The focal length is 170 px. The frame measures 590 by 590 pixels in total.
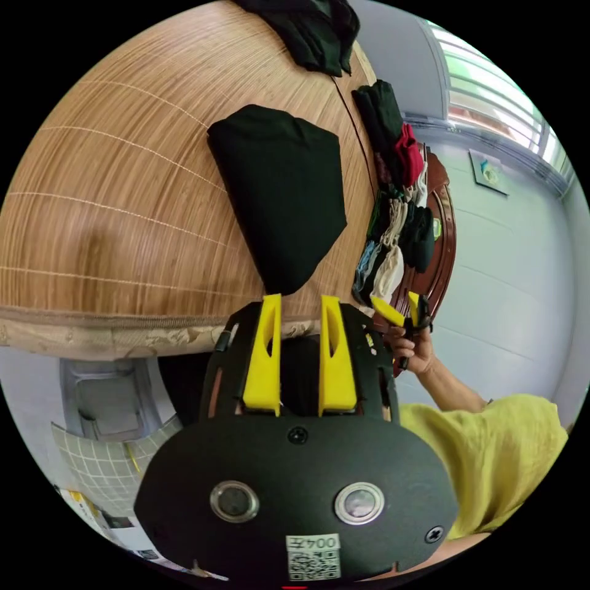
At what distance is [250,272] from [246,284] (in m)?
0.02

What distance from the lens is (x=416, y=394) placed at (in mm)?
1253

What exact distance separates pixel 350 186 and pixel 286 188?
40.9 cm

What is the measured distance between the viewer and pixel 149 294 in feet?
0.43

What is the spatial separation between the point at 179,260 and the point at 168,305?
0.155 ft

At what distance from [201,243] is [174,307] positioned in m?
0.07

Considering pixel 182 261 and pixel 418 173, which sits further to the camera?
pixel 418 173

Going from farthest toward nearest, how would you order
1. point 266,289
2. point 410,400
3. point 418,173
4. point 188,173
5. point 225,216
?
point 410,400 → point 418,173 → point 266,289 → point 225,216 → point 188,173

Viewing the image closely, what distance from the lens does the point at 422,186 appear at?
0.72 meters

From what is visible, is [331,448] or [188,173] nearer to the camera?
[331,448]

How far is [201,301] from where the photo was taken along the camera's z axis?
0.610ft

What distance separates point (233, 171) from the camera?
0.512 feet

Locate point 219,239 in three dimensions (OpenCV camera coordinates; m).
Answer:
(-0.091, -0.072, 0.186)

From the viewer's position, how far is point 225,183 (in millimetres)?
167

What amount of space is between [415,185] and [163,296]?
3.958 ft

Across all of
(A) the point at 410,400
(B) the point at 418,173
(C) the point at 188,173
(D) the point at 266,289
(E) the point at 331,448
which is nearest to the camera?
(E) the point at 331,448

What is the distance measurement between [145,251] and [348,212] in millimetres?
592

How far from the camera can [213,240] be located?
0.18 m

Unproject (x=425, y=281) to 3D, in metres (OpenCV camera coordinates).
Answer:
(1.043, -0.152, 1.165)

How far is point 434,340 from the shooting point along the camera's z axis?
3.969 ft

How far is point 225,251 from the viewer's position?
7.84 inches

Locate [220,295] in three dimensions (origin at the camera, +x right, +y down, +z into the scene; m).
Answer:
(-0.097, -0.006, 0.210)

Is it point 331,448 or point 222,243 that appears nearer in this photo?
point 331,448
